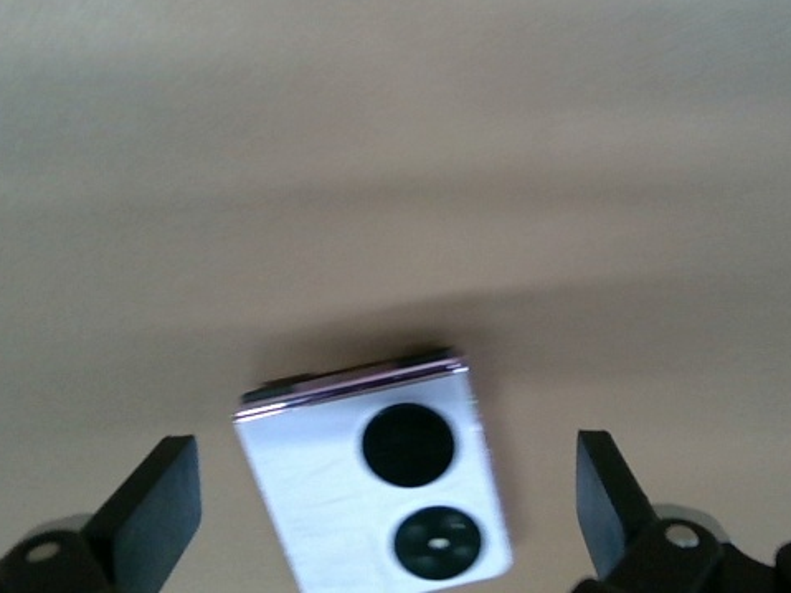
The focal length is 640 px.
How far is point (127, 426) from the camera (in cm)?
21.6
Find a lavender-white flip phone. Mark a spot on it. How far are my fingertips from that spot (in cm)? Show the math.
Where the fingertips would meet: pixel (391, 445), depth ≈ 16.4 cm
Lavender-white flip phone: pixel (378, 471), depth ≈ 20.6 cm
Forward = object depth - fingertip depth = 20.6 - 16.4 = 4.2 cm
Right of the fingertips ≈ -0.7 cm
Down from the fingertips ≈ 2.4 cm
Straight-line distance = √(forward² + right² + down²) = √(4.2² + (-0.7)² + 2.4²) = 4.9 cm
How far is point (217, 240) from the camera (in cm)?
19.7
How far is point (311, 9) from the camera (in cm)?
17.8
